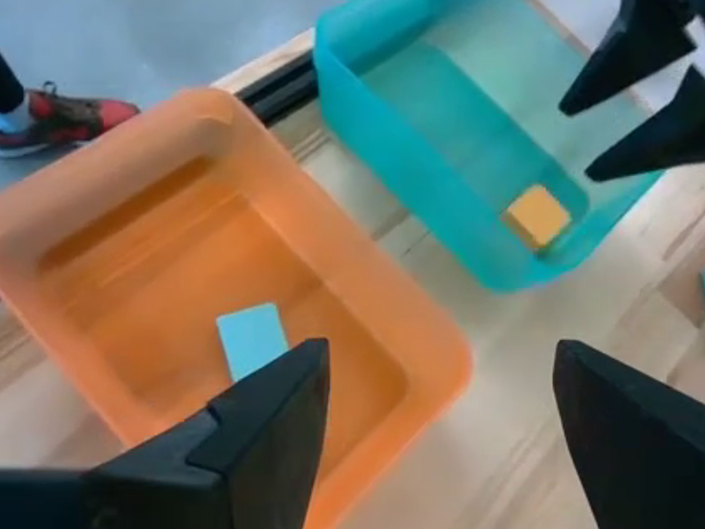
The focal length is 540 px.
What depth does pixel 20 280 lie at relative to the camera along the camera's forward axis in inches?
10.22

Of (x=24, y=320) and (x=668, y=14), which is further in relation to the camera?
(x=668, y=14)

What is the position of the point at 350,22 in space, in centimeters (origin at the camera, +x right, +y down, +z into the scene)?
(0.0, -13.4, 30.3)

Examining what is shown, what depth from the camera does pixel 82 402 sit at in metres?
0.263

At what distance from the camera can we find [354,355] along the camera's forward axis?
0.949 feet

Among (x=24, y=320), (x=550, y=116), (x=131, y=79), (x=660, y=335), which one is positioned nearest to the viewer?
(x=24, y=320)

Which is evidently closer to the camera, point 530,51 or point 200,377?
point 200,377

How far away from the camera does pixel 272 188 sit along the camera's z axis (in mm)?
295

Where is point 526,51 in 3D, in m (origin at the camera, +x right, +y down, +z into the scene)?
(0.112, -0.137, 0.341)

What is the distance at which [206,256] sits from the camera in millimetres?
298

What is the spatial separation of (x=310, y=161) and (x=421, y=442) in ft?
0.568

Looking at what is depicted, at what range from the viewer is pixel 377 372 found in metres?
0.288

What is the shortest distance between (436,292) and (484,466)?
98 mm

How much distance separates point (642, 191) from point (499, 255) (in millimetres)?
88

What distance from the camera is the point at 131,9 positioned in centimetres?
142.5

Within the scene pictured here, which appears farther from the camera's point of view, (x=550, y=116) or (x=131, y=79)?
(x=131, y=79)

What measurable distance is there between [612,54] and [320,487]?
25.5cm

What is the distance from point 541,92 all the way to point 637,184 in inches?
3.89

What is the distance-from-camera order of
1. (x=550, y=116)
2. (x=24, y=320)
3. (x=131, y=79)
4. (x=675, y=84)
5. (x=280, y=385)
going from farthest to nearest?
(x=131, y=79)
(x=675, y=84)
(x=550, y=116)
(x=24, y=320)
(x=280, y=385)

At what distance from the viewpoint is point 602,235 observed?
27.0 centimetres

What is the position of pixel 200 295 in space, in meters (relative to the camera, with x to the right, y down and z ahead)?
(-0.078, 0.016, 0.290)

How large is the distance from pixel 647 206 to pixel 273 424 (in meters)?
0.360

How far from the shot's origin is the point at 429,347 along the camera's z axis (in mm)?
260
